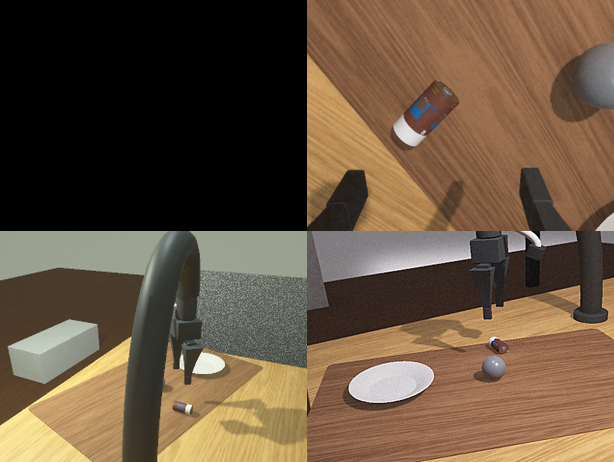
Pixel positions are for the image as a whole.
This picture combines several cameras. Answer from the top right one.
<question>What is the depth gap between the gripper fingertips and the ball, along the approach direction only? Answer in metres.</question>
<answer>approximately 0.056 m</answer>
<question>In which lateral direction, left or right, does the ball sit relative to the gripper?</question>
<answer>right</answer>
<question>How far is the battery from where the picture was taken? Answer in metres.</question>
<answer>approximately 0.207 m</answer>
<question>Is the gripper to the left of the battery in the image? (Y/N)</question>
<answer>N</answer>
